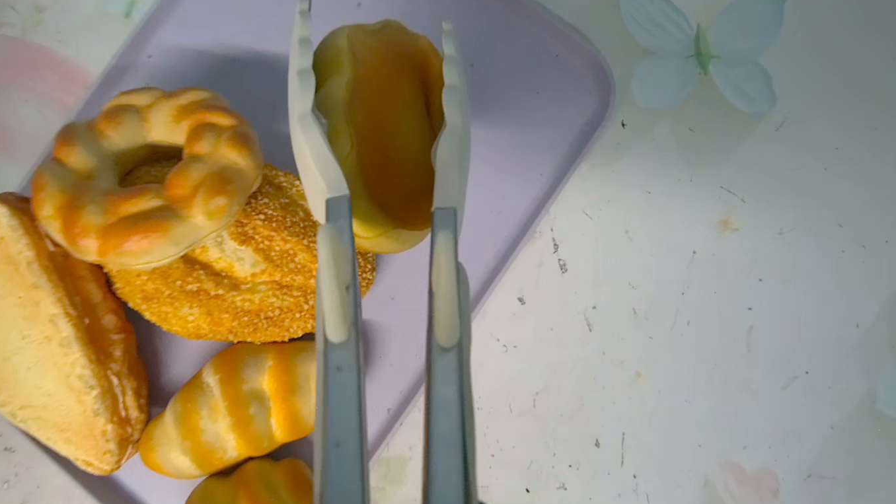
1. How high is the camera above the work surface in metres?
Around 0.278 m
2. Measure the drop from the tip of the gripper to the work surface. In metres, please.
Around 0.180 m
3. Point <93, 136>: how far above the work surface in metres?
Around 0.068 m
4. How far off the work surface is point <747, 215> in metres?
Around 0.000 m
